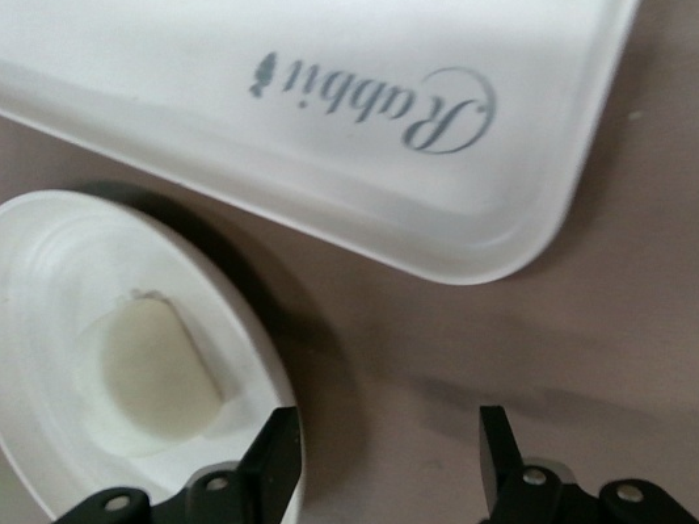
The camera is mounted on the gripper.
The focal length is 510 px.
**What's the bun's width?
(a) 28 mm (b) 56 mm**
(b) 56 mm

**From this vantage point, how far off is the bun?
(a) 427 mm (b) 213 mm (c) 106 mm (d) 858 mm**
(b) 213 mm

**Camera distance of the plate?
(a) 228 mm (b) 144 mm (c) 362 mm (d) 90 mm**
(a) 228 mm

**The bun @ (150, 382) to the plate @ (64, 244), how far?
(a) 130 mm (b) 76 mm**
(b) 76 mm

